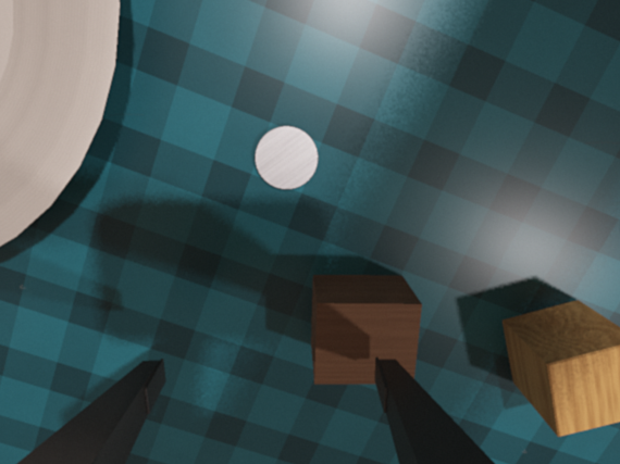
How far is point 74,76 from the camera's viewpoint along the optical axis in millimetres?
110

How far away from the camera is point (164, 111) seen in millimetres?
130

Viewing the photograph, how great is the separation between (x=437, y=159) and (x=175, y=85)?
3.51 inches

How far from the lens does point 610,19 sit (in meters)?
0.128

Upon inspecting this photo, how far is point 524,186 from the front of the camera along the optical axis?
0.142 meters

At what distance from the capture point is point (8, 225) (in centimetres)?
11.8

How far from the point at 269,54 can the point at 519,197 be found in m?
0.097

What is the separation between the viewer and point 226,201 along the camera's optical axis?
5.47 inches

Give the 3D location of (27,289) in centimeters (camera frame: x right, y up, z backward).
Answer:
(-10.2, -2.1, -14.5)

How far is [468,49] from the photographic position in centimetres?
12.9

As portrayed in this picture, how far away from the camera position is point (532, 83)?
133mm

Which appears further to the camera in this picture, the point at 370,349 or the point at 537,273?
the point at 537,273

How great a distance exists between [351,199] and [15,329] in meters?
0.133

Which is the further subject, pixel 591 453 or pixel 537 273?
pixel 591 453

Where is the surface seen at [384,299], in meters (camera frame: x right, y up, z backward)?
(0.023, -0.021, -0.130)

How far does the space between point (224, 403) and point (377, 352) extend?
7.0 cm
